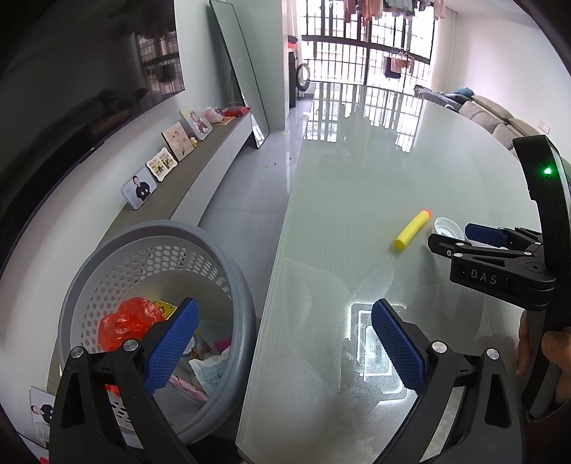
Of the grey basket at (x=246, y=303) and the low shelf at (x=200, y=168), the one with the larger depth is the low shelf.
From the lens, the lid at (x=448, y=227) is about 7.9in away.
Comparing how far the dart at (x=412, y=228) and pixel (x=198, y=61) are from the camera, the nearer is the dart at (x=412, y=228).
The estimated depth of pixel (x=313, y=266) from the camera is 7.0in.
